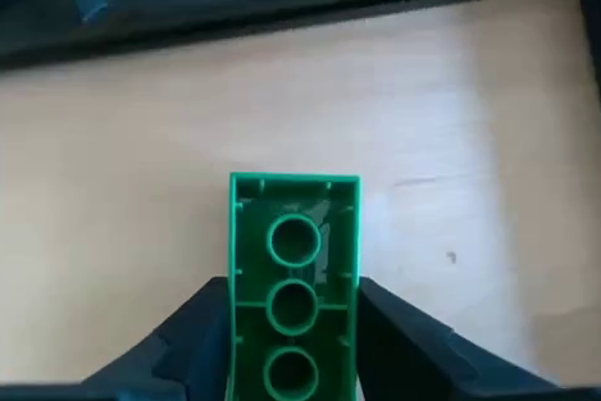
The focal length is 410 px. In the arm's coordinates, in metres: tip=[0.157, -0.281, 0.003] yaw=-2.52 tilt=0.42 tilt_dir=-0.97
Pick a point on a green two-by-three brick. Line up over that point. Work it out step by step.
Green two-by-three brick: pixel (292, 311)
Spot straight below the gripper: (289, 294)
Error right in the image ~ -0.001 m
Error up in the image ~ -0.003 m
Image right, in the arm's axes = (cos(yaw), sin(yaw)) = (cos(-2.52), sin(-2.52)) = (-0.813, -0.582)
Image up, in the arm's axes = (-sin(yaw), cos(yaw)) = (0.582, -0.813)
Move = error right * image right + error up * image up = -0.001 * (-0.813, -0.582) + (-0.003) * (0.582, -0.813) = (-0.001, 0.003) m
Target = tip + move = (0.157, -0.281) + (-0.001, 0.003) = (0.156, -0.278) m
Length of the move = sqrt((-0.001)**2 + 0.003**2) = 0.003 m
Lined up to begin with (within 0.02 m)? 0.003 < 0.02, so yes
